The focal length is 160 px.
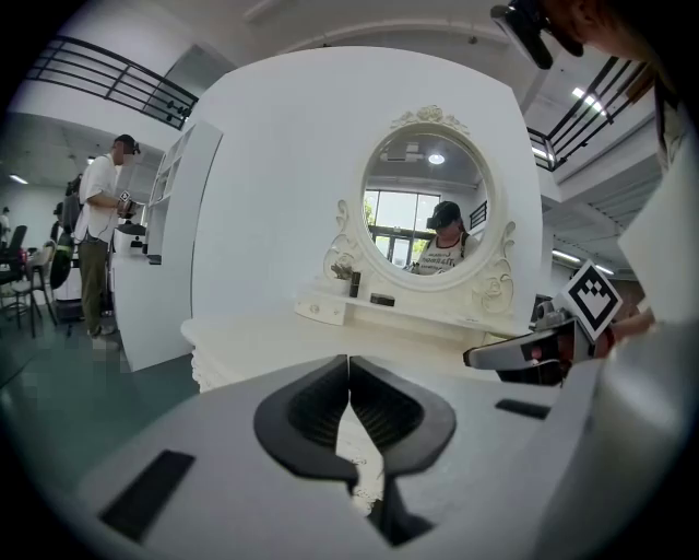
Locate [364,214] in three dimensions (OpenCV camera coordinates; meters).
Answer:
(0.058, -0.223, 0.564)

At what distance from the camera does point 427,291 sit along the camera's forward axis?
1.598ft

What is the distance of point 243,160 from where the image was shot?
2.695 feet

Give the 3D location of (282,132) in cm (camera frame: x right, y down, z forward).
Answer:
(-37.0, -81.5, 71.3)

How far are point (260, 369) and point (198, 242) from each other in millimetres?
1315

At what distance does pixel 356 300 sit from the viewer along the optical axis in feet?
1.466

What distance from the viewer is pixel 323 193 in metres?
0.618

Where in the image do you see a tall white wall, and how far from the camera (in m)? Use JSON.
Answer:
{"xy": [274, 197], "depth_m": 0.713}

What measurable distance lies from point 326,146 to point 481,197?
26.08 inches

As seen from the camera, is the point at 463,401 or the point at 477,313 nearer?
the point at 463,401

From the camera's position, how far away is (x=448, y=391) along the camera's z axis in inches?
9.00

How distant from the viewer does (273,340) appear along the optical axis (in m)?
0.331

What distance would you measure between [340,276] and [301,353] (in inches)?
9.93

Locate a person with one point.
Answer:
(104, 235)

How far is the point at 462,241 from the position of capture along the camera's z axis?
18.76 inches

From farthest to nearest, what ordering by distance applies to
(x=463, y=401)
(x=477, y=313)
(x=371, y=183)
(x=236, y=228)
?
1. (x=236, y=228)
2. (x=371, y=183)
3. (x=477, y=313)
4. (x=463, y=401)

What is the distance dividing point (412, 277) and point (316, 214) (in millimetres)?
436

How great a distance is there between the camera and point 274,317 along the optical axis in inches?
17.87

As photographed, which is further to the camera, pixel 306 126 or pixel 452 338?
pixel 306 126
